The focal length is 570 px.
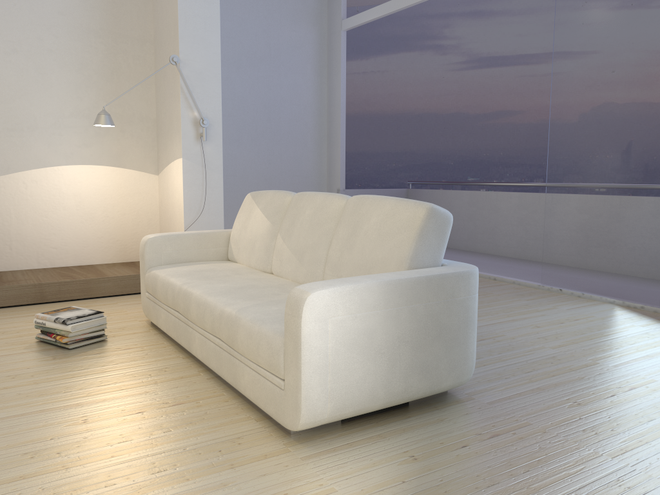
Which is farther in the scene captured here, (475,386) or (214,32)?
(214,32)

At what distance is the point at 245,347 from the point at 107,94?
3.54 m

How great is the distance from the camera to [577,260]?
15.0 ft

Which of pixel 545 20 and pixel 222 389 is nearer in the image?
pixel 222 389

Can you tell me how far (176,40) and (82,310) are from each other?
7.79 ft

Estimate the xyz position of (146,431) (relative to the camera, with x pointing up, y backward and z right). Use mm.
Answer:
(-686, -2132, -684)

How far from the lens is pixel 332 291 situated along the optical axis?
1.98 m

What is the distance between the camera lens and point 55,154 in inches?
188

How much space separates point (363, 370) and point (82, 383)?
138 centimetres

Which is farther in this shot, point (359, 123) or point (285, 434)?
point (359, 123)

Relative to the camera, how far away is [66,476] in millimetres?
1810

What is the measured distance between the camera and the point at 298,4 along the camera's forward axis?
7.13 metres

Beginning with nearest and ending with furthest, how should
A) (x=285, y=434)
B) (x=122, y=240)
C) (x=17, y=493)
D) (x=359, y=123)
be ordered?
(x=17, y=493) → (x=285, y=434) → (x=122, y=240) → (x=359, y=123)

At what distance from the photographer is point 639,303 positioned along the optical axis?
415 centimetres

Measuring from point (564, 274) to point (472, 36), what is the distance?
6.47m

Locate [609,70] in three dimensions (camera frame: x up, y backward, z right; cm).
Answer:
(132, -425, 208)

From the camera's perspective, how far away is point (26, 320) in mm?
3758

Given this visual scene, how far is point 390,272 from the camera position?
224cm

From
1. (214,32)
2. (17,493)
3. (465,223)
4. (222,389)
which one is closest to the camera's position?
(17,493)

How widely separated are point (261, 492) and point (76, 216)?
390cm

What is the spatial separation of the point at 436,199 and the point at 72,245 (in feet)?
14.7

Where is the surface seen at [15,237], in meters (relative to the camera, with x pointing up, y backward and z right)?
(0.08, -4.69, -2.59)

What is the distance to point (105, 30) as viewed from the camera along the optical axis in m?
4.89
